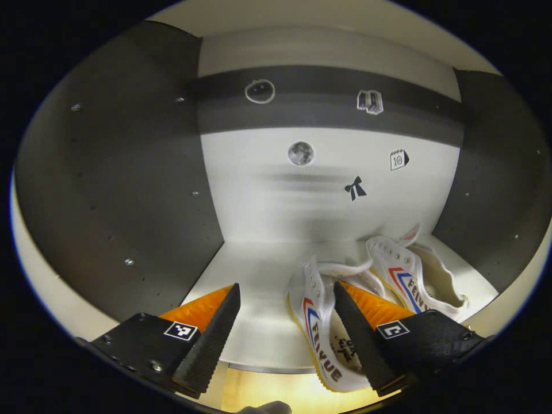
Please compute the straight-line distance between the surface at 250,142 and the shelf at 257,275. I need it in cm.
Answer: Best guess: 23.9 centimeters.
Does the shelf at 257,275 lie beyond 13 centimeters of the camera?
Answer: yes
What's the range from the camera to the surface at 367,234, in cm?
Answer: It's about 35.4 centimeters away.
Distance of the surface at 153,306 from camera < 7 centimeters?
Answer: no
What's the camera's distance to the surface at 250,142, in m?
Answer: About 0.265 meters from the camera.
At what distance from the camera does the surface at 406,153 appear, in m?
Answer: The depth is 0.250 meters.
